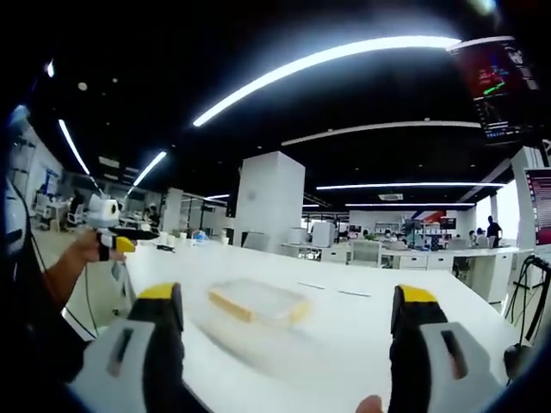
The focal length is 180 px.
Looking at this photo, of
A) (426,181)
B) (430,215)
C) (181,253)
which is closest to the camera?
(181,253)

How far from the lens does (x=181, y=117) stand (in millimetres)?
2621

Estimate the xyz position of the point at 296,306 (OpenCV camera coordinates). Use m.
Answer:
(0.020, 0.169, 0.281)

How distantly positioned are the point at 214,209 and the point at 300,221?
10.373 feet

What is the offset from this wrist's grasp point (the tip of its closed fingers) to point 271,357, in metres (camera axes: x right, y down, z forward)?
(-0.032, 0.178, 0.087)

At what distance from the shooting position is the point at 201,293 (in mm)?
440

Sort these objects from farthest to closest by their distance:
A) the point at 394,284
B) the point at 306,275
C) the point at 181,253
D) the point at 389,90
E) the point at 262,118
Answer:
the point at 262,118 → the point at 389,90 → the point at 181,253 → the point at 306,275 → the point at 394,284

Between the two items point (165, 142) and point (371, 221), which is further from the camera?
point (371, 221)

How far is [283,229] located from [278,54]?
298.6cm

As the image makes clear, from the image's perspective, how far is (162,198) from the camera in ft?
18.061

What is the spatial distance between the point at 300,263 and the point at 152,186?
660.3 cm

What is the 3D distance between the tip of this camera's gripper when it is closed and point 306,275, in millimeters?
761

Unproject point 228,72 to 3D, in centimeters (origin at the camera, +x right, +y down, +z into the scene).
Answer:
(-72.0, -174.7, 176.2)

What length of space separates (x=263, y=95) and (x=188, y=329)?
8.924ft

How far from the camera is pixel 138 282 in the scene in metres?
0.369

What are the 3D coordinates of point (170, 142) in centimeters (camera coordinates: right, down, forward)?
(-267.4, -156.5, 345.2)

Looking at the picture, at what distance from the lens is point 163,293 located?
0.259 ft

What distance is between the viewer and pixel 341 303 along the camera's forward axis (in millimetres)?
471

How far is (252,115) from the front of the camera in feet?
8.874

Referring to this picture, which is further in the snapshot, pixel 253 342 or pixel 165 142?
pixel 165 142

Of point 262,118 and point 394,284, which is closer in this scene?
point 394,284

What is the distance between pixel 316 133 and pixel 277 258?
2514 millimetres

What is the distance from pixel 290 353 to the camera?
231 mm

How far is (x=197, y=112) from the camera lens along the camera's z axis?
252.8 centimetres

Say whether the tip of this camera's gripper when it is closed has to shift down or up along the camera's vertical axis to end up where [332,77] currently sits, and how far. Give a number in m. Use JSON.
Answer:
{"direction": "up", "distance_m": 1.695}

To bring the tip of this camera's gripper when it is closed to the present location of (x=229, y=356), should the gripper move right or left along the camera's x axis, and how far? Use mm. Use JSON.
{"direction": "left", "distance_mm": 96}

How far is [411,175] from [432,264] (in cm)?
310.0
